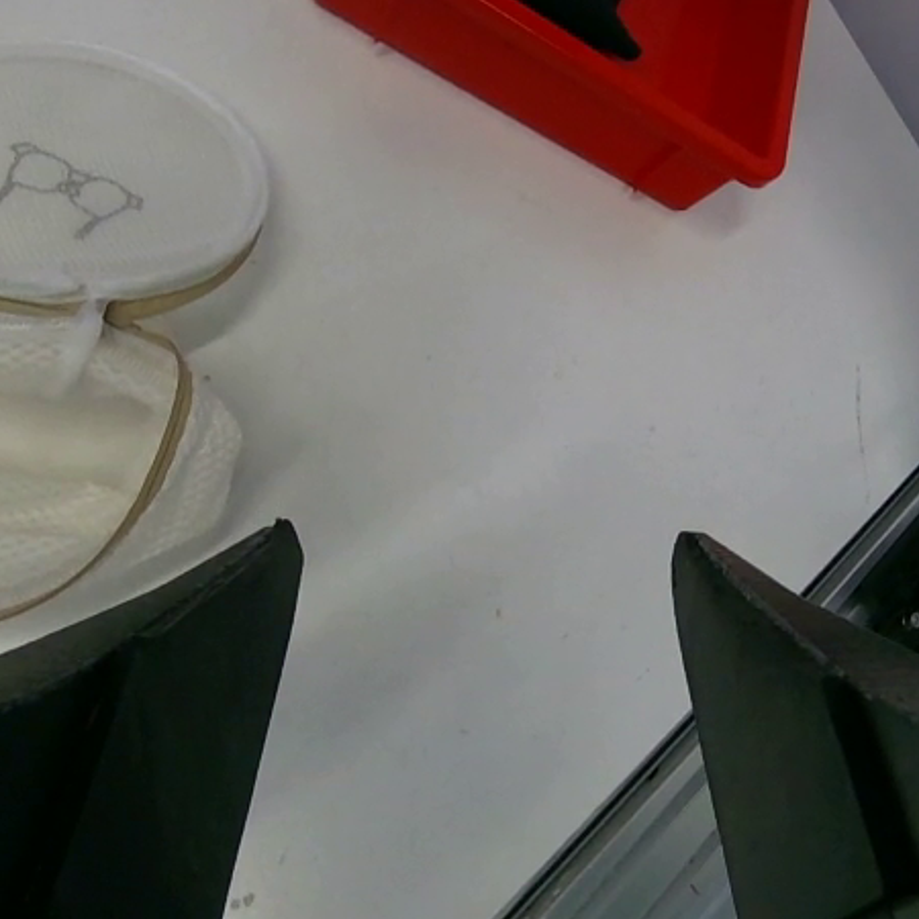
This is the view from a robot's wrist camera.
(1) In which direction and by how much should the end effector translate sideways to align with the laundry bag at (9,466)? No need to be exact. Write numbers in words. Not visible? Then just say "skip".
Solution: left by two hundred three millimetres
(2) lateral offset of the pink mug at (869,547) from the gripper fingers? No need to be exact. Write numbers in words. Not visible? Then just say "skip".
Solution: skip
